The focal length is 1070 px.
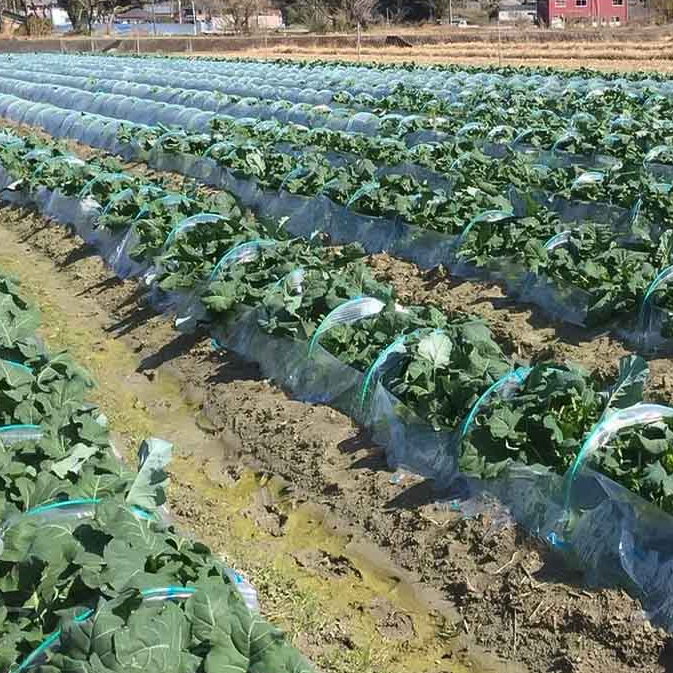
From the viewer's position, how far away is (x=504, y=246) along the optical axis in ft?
31.8

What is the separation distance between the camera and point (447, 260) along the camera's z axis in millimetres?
10366

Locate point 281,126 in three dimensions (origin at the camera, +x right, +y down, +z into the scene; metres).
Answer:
(-0.97, -3.69, 18.64)

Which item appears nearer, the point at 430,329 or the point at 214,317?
the point at 430,329

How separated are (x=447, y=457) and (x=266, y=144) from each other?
35.0 ft

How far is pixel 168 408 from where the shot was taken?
8.19m

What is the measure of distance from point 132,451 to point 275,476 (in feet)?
3.77

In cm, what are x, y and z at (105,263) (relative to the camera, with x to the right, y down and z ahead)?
(-259, -82, 1183)

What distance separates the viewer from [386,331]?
7.40 metres

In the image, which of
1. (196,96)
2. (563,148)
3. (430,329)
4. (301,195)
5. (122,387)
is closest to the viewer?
(430,329)

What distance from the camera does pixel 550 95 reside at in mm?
22066

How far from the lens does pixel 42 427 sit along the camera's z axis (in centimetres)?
569

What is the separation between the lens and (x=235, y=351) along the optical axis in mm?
8627

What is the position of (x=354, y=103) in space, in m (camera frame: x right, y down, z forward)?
(0.38, -4.97, 22.67)

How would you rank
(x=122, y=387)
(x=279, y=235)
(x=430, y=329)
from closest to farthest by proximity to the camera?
(x=430, y=329) < (x=122, y=387) < (x=279, y=235)

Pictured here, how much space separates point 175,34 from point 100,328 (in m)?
64.9

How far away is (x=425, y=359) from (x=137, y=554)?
112 inches

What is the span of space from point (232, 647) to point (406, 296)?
638 centimetres

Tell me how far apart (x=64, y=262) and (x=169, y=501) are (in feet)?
20.9

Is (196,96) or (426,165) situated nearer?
(426,165)

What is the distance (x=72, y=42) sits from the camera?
59.6 m

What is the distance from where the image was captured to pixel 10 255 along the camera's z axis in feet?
42.9

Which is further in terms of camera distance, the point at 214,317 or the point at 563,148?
the point at 563,148
